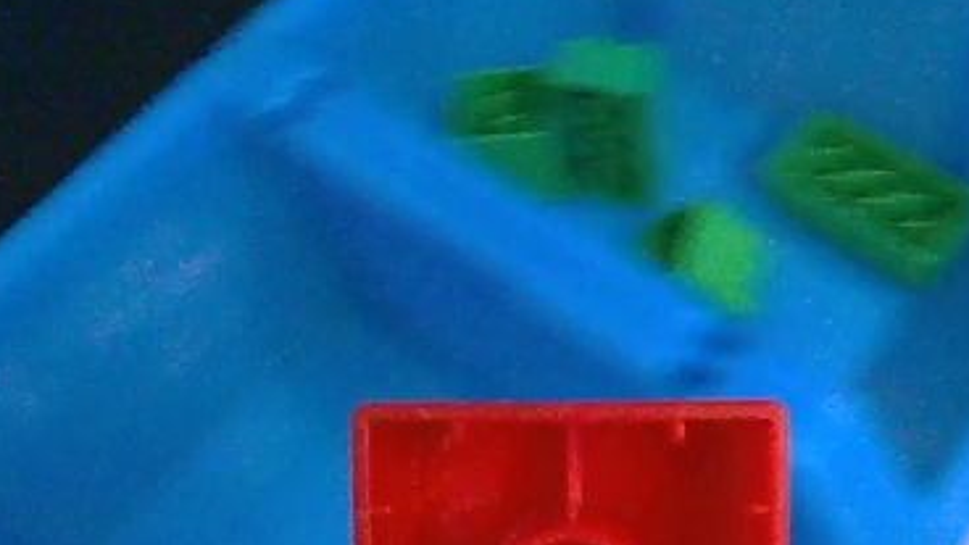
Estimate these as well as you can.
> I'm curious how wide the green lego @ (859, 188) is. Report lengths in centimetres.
3.6 cm
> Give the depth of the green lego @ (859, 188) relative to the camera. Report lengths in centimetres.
34.6 cm
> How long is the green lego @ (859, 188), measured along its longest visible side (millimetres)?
69 mm
